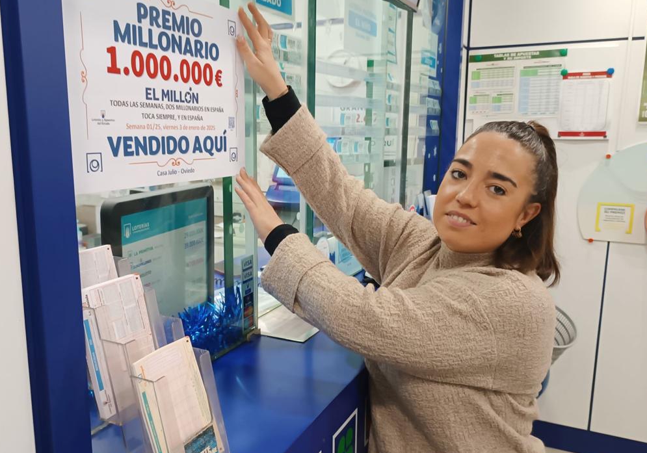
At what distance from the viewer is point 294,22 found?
1.65 meters

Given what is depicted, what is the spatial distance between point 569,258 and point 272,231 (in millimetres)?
2349

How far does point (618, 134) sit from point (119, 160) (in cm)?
266

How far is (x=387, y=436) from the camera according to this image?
1.22 meters

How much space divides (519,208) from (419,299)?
1.04 feet

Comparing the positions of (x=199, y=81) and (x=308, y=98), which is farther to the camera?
(x=308, y=98)

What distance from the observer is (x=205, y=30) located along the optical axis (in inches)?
43.8

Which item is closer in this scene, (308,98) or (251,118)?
(251,118)

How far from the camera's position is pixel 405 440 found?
1.20 m

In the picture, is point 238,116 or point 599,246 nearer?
point 238,116

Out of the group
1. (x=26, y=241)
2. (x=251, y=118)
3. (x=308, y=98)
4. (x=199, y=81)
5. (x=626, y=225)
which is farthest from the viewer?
(x=626, y=225)

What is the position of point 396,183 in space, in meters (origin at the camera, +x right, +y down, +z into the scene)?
(0.36, -0.21, 2.65)

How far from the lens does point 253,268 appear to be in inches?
59.6

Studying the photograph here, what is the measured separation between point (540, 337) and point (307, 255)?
1.61ft

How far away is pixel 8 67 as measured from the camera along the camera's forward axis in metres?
0.66

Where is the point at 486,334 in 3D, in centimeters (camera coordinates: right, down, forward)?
(30, 20, 102)

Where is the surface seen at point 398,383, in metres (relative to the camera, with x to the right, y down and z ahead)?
(0.16, 0.33, 1.14)

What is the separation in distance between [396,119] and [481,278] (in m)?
1.63

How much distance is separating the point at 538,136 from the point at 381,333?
1.90 ft

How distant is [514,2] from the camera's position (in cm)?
296

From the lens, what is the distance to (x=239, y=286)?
4.77 ft

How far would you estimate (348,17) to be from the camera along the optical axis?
6.54 feet

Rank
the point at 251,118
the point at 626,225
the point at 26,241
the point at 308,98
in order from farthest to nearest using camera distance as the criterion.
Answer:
the point at 626,225
the point at 308,98
the point at 251,118
the point at 26,241
